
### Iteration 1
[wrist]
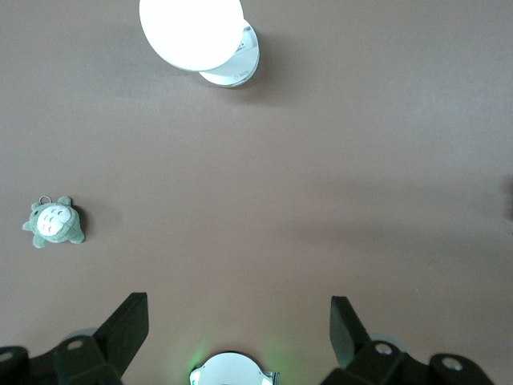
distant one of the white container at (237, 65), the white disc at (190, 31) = the white container

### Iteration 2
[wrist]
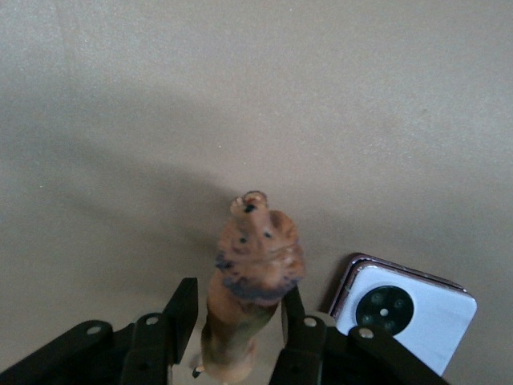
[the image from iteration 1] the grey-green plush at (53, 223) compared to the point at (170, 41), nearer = the point at (170, 41)
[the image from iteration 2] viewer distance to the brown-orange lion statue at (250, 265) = 96 millimetres
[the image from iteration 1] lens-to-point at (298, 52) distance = 559 millimetres
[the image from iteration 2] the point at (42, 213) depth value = 162 millimetres
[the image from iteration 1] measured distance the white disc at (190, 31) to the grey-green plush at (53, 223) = 458 millimetres
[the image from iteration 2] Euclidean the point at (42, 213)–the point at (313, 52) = 160 millimetres
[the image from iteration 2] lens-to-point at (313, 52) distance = 148 millimetres
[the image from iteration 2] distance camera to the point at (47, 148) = 155 millimetres
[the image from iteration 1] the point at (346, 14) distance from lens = 541 millimetres
